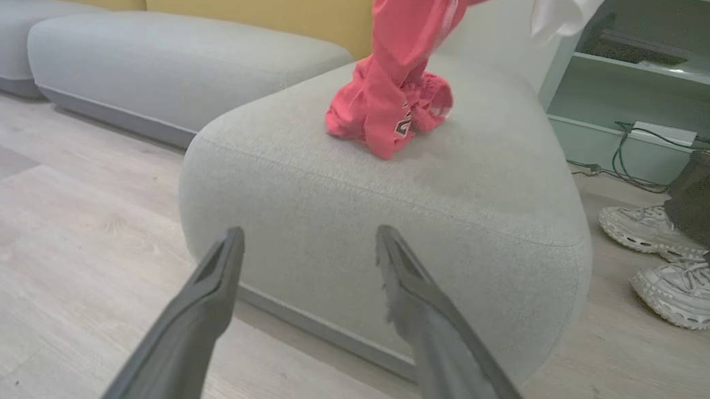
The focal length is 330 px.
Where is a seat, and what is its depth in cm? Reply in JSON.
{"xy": [431, 193], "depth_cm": 39.7}
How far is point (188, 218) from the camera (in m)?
0.56
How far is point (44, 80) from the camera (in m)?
1.32
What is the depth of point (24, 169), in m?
1.00
